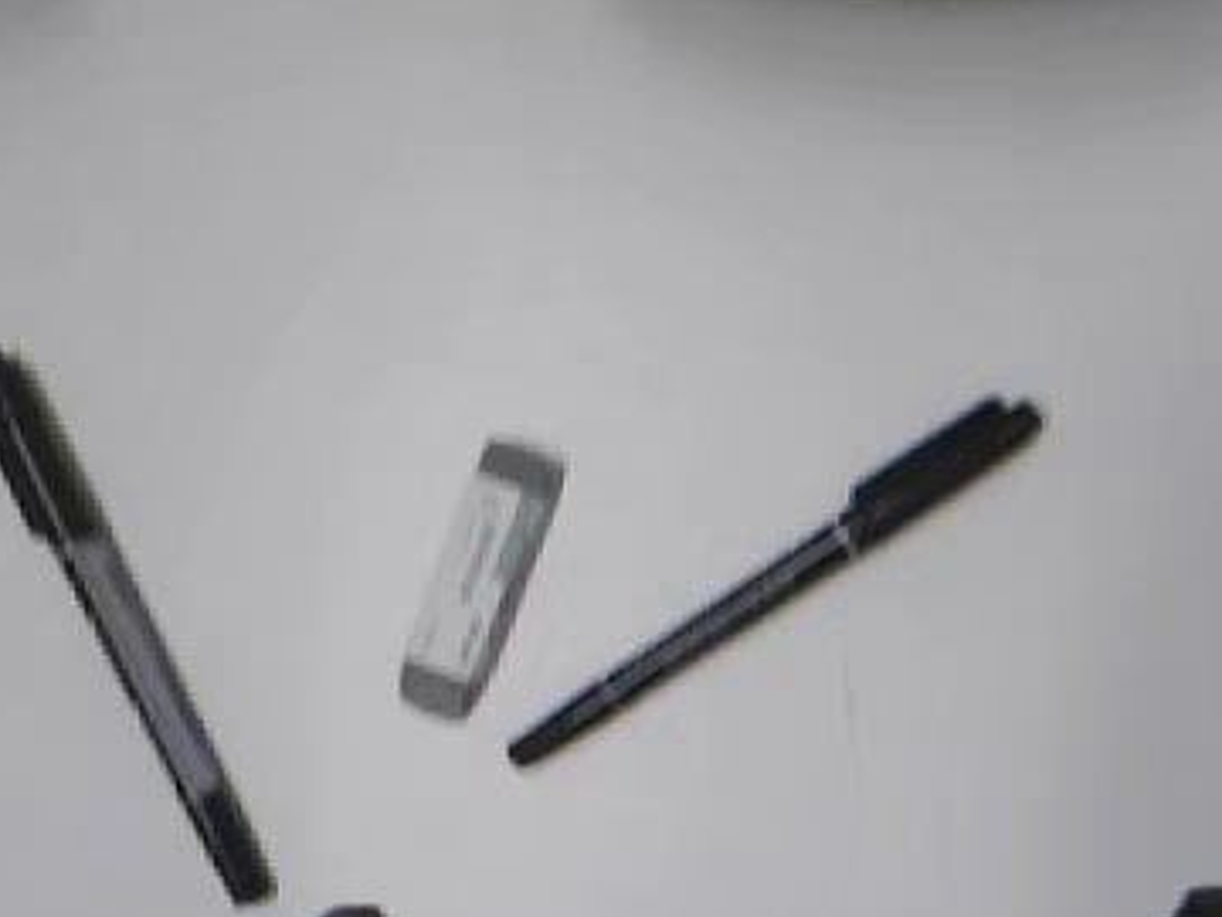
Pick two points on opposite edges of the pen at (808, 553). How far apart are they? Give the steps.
Actual span ≈ 13.5 cm
Edge pixels: (509, 750), (1031, 407)
Apparent span = √((1031 - 509)² + (750 - 407)²) = 625 px
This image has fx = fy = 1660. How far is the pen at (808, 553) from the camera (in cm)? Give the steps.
Depth = focal length · actual span / apparent span = 1660 · 13.5 / 625 = 35.9 cm
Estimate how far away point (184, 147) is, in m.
0.367
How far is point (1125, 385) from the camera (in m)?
0.356
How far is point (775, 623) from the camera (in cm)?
36.6
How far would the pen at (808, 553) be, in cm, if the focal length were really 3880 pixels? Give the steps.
Depth = focal length · actual span / apparent span = 3880 · 13.5 / 625 = 83.8 cm
